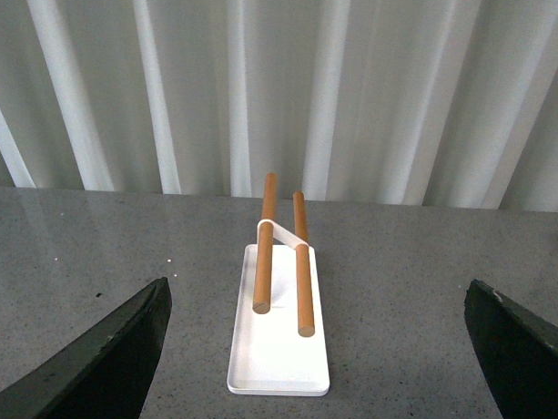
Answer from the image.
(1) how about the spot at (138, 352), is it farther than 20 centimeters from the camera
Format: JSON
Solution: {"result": false}
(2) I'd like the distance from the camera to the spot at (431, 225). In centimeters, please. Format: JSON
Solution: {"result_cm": 66.9}
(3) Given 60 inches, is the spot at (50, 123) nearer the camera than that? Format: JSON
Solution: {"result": true}
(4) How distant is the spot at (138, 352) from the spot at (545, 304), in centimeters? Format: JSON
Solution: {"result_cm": 58.8}
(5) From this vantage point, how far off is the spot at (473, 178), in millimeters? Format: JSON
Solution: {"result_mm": 706}
